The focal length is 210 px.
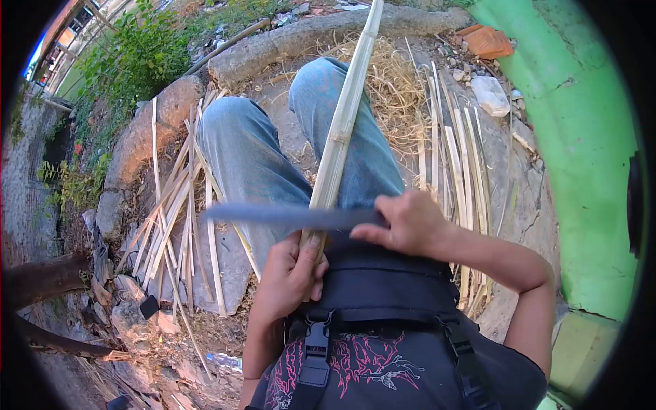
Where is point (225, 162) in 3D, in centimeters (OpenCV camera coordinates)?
(-15.5, -6.9, 31.4)

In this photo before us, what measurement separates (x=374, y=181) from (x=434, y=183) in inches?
21.99

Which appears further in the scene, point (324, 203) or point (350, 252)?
point (350, 252)

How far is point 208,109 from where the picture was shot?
30.7 centimetres

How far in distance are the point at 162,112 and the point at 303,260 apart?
1052 millimetres

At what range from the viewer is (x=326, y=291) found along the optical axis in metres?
0.253

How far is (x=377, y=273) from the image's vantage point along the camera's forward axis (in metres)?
0.252

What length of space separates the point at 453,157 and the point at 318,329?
2.766 ft

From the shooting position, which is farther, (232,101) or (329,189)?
(232,101)

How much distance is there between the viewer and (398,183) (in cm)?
34.6

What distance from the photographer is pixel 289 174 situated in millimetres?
366

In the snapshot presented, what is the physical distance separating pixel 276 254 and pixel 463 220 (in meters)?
0.782

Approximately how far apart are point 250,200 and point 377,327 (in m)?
0.276

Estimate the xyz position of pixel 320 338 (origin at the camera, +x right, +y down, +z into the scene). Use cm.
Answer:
(-0.1, 15.6, 21.2)

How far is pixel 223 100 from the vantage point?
1.005 feet

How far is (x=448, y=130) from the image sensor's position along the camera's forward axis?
0.762 metres

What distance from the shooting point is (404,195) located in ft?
0.839

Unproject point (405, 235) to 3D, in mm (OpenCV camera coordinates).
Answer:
(107, 38, 252)

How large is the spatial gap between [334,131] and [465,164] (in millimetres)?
734

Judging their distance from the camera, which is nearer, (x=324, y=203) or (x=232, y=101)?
(x=324, y=203)

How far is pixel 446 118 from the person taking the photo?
807 millimetres
